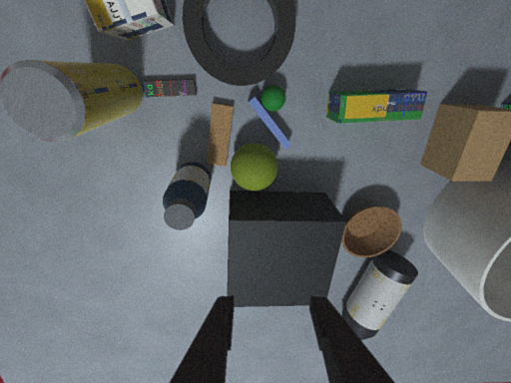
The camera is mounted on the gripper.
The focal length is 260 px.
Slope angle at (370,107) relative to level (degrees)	0
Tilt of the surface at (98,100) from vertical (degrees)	0
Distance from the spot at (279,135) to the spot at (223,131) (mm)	69
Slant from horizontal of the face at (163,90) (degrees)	1
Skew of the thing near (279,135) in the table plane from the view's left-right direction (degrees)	51
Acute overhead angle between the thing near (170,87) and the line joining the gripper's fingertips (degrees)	3
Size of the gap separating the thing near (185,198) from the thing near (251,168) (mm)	31
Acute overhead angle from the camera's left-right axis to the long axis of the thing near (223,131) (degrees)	80
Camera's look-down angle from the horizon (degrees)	64
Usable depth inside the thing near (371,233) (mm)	25
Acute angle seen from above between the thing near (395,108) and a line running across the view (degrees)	2
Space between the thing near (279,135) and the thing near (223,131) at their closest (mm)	18
